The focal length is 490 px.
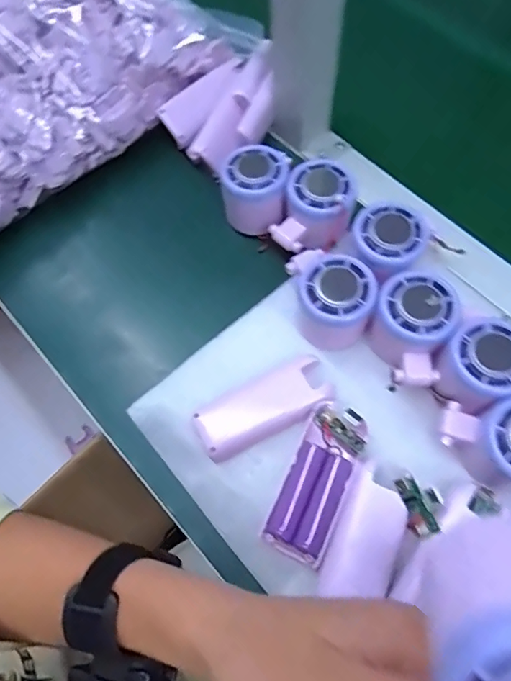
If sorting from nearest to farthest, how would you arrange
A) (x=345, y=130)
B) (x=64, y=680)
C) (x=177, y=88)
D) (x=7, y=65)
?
1. (x=64, y=680)
2. (x=7, y=65)
3. (x=177, y=88)
4. (x=345, y=130)

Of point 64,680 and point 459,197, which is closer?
point 64,680

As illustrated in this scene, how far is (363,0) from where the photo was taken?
487mm

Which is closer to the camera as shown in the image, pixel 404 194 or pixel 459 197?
pixel 404 194

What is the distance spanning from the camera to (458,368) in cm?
32.3

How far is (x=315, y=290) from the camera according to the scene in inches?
13.65

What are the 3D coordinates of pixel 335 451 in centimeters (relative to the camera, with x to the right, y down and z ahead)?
(5.5, 7.7, 33.9)

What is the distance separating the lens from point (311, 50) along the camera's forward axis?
1.275 feet

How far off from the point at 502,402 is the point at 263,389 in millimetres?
162

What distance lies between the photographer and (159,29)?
1.465 feet

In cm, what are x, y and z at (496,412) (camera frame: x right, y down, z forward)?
(15.3, 4.6, 30.9)

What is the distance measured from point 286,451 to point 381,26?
1.469ft

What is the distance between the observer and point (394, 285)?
347 millimetres

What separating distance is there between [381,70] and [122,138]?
296 mm

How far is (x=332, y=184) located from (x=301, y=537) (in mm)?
266

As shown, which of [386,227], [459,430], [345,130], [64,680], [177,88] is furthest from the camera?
[345,130]

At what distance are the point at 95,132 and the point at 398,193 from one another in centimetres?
27.1

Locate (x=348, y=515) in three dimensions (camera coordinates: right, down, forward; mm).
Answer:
(62, 117, 325)

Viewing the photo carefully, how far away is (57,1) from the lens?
1.357 ft

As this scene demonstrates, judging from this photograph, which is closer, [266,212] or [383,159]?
[266,212]

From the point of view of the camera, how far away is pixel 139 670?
250 mm

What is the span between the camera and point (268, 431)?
35.7cm

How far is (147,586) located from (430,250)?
0.309 m
